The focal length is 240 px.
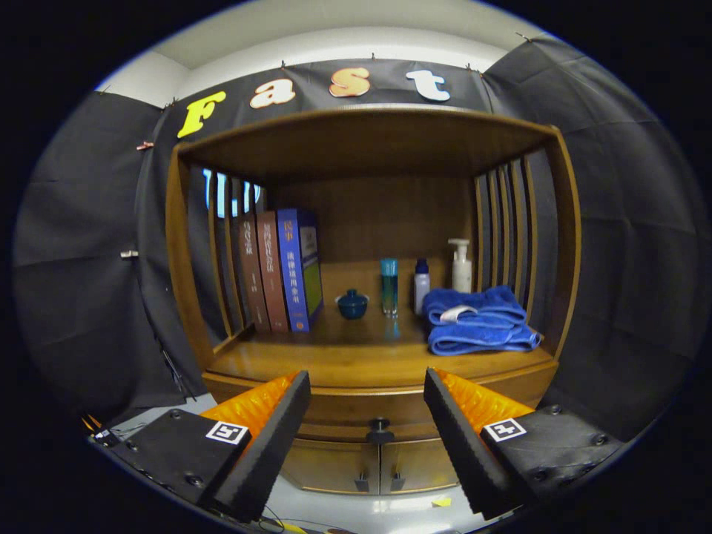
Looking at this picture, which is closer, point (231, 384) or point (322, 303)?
point (231, 384)

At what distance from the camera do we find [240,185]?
46.1 centimetres

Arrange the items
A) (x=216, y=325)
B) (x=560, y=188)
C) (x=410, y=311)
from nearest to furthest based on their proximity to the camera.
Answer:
(x=560, y=188) < (x=410, y=311) < (x=216, y=325)

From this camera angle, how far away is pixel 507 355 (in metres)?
0.29

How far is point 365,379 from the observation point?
0.30 metres

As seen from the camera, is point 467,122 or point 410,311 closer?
point 467,122

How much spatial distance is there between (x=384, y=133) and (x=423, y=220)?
0.36 meters

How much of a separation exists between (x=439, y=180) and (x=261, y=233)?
18.84 inches

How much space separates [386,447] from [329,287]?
0.49 meters

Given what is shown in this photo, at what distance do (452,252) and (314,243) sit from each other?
369mm

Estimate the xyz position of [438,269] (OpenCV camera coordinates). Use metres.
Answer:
(0.227, 0.007, 0.643)

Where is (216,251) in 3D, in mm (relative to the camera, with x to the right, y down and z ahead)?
(-248, -35, 383)

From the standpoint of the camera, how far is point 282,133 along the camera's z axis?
27.7 centimetres

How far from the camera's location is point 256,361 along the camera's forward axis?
0.34 m

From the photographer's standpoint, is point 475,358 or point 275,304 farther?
point 275,304

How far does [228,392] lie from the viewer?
0.28 meters

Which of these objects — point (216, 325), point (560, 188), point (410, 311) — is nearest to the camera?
point (560, 188)

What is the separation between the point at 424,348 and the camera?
14.39 inches

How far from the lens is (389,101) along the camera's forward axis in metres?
0.84

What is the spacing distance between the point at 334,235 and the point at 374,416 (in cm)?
51.2

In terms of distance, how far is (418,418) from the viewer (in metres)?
0.27

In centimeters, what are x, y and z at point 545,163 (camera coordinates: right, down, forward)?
(83.5, -54.8, 73.8)

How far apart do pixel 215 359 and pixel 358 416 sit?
25.2 cm
